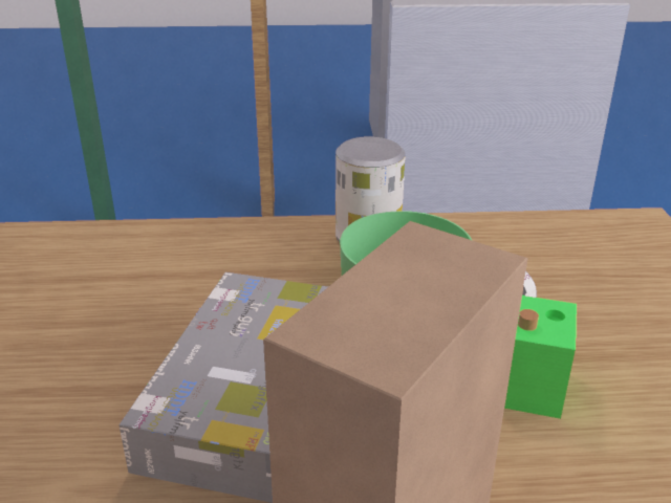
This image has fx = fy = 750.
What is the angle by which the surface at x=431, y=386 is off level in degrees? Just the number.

90

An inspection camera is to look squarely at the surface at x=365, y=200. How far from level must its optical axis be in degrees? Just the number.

0

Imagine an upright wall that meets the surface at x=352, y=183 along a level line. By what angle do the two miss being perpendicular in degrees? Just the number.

90

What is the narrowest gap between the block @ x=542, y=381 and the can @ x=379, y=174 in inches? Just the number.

8

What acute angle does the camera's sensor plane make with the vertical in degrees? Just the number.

31

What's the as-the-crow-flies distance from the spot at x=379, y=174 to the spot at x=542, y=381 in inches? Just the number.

11

